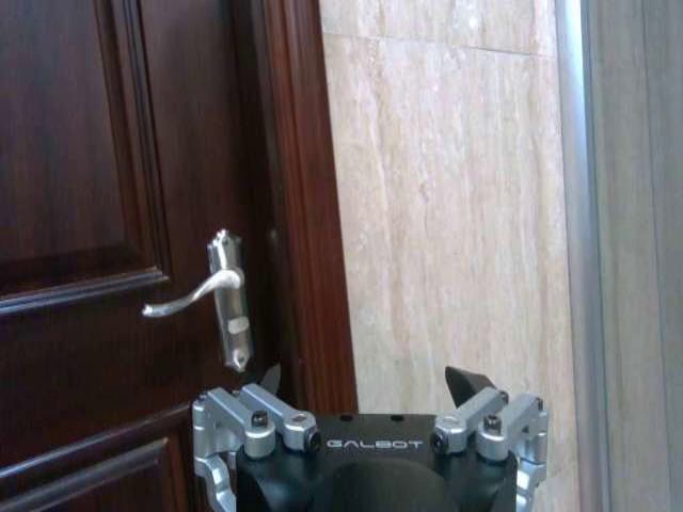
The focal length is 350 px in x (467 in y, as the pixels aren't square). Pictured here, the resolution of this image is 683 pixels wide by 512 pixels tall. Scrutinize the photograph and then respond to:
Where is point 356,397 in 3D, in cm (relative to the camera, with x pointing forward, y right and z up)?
(45.3, 1.1, -13.5)

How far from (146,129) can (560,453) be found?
0.826m

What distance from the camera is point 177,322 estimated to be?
1.532 feet

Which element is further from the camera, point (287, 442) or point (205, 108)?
point (205, 108)

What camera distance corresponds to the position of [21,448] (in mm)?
403

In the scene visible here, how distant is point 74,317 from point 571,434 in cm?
85.2

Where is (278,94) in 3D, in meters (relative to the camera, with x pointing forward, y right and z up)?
(0.407, -0.083, 0.144)

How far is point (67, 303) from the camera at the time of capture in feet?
1.366

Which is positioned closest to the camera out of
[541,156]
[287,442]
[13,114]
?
[287,442]

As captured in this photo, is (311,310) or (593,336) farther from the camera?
(593,336)

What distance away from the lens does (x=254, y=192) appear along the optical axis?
0.483 m

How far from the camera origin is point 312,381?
1.414ft

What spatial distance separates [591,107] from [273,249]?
606 mm

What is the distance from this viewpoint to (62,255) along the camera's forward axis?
1.354 feet

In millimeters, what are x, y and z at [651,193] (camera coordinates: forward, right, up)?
(597, 518, 83)

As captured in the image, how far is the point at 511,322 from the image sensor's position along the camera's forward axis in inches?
23.95

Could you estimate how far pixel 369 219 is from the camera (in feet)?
1.561

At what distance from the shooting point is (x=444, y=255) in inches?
21.12

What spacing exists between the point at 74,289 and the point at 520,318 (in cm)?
67.1

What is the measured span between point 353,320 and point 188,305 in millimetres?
210

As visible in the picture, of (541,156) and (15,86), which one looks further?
(541,156)

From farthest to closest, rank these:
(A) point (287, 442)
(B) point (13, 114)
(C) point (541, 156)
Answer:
(C) point (541, 156) > (B) point (13, 114) > (A) point (287, 442)

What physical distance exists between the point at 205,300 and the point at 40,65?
274mm
